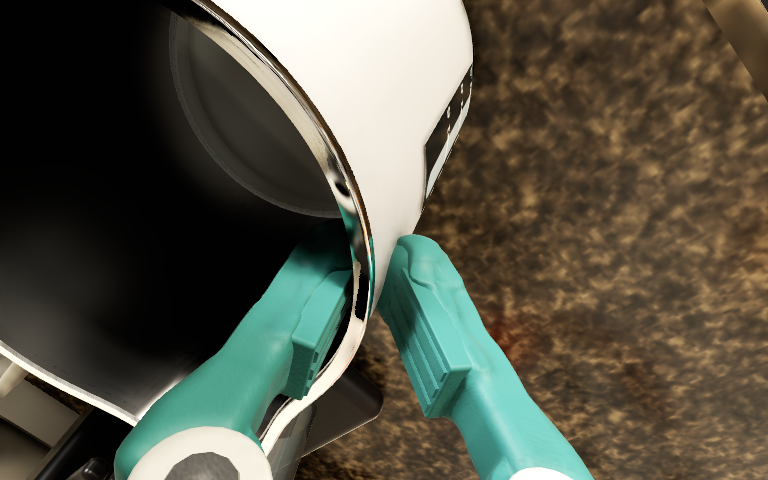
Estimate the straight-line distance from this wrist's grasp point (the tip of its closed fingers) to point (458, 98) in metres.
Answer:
0.093

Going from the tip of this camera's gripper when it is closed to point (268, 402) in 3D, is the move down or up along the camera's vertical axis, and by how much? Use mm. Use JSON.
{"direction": "down", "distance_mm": 23}

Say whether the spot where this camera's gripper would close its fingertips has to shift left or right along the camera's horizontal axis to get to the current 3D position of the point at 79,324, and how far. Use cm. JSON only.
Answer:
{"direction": "left", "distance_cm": 9.3}

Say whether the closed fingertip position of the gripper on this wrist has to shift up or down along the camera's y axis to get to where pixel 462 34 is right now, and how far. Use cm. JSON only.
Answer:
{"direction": "up", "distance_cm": 9.5}

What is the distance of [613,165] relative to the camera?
27.0 cm

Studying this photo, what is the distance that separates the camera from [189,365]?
0.511 feet

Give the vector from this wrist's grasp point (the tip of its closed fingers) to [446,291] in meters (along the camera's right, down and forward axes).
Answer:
(0.017, 0.006, -0.016)

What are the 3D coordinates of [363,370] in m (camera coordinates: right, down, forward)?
(-0.017, 0.109, 0.393)

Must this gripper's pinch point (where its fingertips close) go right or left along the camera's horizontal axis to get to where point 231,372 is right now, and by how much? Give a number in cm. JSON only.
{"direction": "left", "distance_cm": 2.1}

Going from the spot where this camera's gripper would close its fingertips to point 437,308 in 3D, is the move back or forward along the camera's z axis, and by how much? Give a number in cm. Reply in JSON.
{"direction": "back", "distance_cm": 2.2}

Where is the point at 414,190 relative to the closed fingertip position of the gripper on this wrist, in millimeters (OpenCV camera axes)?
(11, -19, 3)

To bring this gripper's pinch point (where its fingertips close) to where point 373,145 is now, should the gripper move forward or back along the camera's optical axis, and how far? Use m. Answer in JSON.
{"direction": "back", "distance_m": 0.025}

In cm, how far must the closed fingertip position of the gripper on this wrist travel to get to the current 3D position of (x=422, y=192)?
2.9

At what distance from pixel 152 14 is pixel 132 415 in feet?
0.554

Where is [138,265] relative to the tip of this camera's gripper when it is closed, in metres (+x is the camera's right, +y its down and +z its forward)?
(-0.091, 0.004, 0.057)

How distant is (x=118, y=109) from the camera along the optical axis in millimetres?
197

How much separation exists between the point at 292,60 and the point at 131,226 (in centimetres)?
13.8

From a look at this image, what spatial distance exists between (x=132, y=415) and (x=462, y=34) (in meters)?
0.189

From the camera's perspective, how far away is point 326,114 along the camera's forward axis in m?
0.085

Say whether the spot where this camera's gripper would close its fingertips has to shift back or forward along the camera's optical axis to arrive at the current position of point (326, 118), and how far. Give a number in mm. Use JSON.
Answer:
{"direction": "back", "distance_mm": 39}
